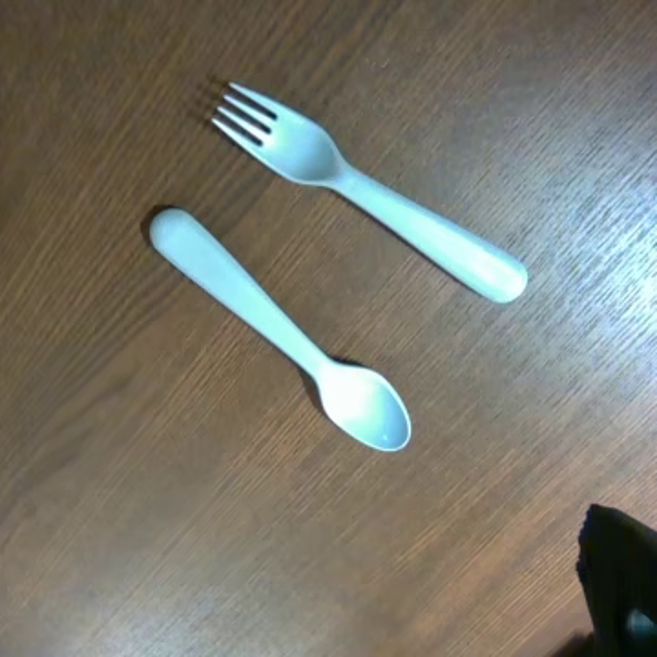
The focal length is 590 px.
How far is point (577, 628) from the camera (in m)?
0.35
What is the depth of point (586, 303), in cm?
28.4
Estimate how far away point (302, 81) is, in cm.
24.9
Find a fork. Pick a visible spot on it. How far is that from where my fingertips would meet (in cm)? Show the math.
Where the fingertips would meet: pixel (263, 543), depth: about 9.5 cm
Fork: pixel (289, 143), depth: about 25.1 cm
Ahead = object depth - fingertip depth = 25.1 - 9.5 = 15.6 cm
Right of the fingertips: about 1.1 cm
Down from the fingertips: about -11.3 cm
Straight-line distance = sqrt(ahead^2 + right^2 + down^2) = sqrt(15.6^2 + 1.1^2 + (-11.3)^2) = 19.3 cm
